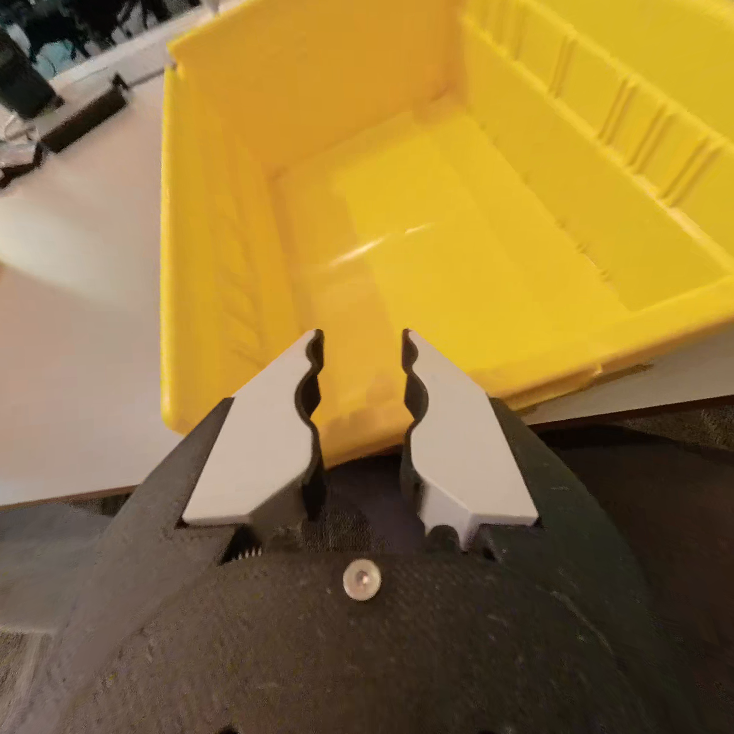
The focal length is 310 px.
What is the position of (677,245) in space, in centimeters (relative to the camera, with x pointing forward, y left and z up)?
(13.7, -13.7, 5.4)

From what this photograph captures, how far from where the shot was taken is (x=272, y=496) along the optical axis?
6.6cm

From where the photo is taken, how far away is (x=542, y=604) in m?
0.047

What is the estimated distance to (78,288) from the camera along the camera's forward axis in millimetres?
314

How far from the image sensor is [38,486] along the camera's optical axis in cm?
23.3

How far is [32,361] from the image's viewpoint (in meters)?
0.290

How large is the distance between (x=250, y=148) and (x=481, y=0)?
0.193 meters

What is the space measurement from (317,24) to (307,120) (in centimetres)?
5.8

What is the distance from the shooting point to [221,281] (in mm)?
162

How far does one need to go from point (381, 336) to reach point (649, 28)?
17.4 cm

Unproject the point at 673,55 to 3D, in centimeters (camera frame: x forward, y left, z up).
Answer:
(12.0, -11.8, 12.0)

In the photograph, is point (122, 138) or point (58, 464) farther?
point (122, 138)

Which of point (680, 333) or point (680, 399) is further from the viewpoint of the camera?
point (680, 399)

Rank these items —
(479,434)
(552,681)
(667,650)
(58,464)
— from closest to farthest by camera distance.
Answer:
(552,681), (479,434), (667,650), (58,464)

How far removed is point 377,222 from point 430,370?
0.583ft

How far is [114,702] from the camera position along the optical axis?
3.9cm

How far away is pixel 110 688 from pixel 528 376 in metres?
0.128

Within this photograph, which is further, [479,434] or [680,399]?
[680,399]

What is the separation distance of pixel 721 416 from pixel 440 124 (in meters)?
0.865

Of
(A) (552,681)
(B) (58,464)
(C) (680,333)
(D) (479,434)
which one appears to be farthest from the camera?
(B) (58,464)

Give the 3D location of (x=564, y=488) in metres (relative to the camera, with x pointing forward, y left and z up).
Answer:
(0.069, -0.044, -0.027)

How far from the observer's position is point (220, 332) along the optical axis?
0.476 ft

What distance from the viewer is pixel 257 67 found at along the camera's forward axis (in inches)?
8.88
